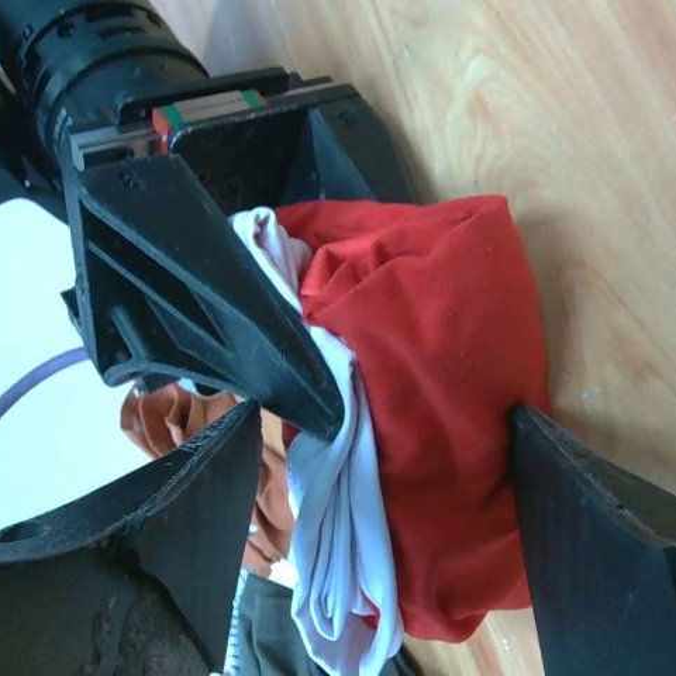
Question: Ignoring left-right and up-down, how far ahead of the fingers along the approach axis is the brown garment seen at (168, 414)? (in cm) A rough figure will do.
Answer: roughly 10 cm

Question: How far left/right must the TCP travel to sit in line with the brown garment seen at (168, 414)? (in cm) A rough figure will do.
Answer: left 13 cm

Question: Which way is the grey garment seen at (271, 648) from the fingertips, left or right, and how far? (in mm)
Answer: left 48 mm

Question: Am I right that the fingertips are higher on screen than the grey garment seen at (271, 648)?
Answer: yes

